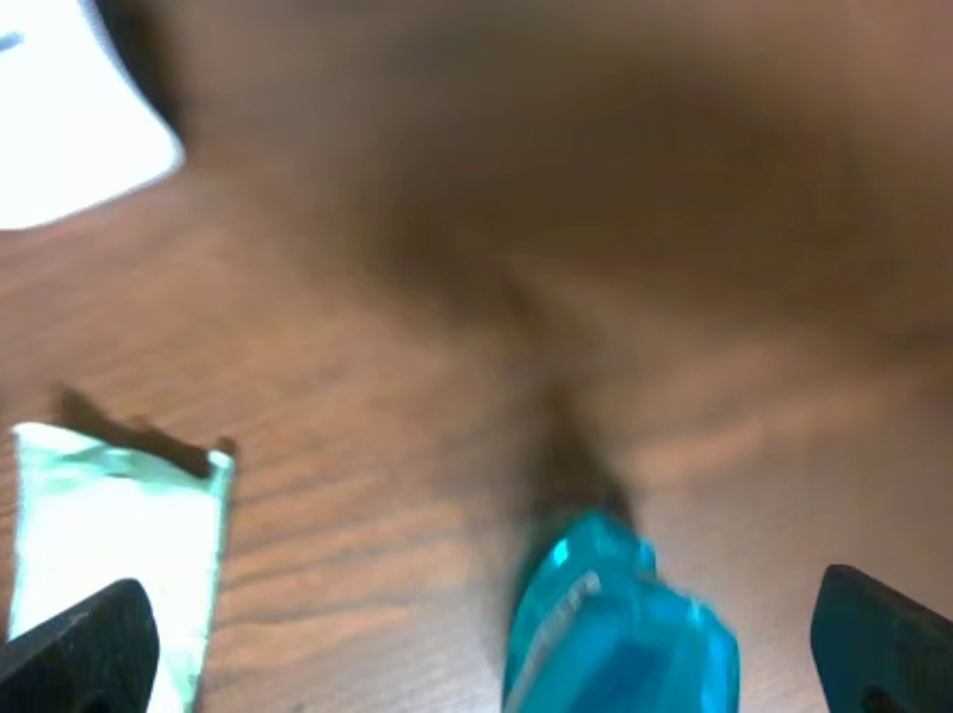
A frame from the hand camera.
**Where do I need to move, side to side and up and down, to be pointing at the teal bottle?**
2.7 cm to the right, then 2.6 cm down.

**Along the gripper's pointing direction, how far is the fingertip plane from the teal bottle?**
~2.0 cm.

